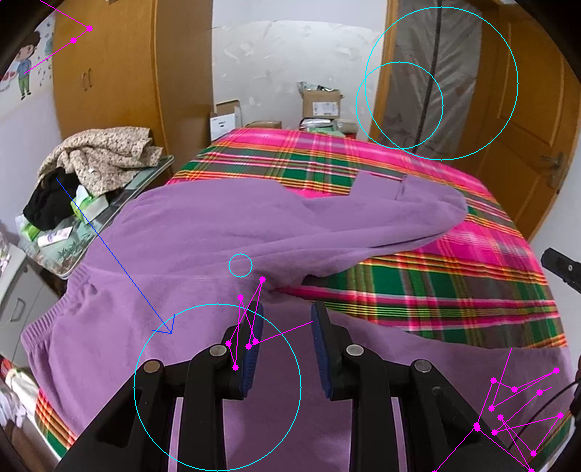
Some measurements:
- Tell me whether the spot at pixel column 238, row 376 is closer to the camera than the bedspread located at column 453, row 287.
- yes
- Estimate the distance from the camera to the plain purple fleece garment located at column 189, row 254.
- 217 millimetres
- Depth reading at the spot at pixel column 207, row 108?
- 1055 millimetres
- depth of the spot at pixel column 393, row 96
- 1157 millimetres
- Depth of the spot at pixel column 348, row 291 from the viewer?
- 210 millimetres
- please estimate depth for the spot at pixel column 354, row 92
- 996 millimetres
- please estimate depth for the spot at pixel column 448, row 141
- 1289 millimetres
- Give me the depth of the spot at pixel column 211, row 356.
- 73 millimetres
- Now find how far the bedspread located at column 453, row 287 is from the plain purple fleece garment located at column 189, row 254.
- 305 millimetres
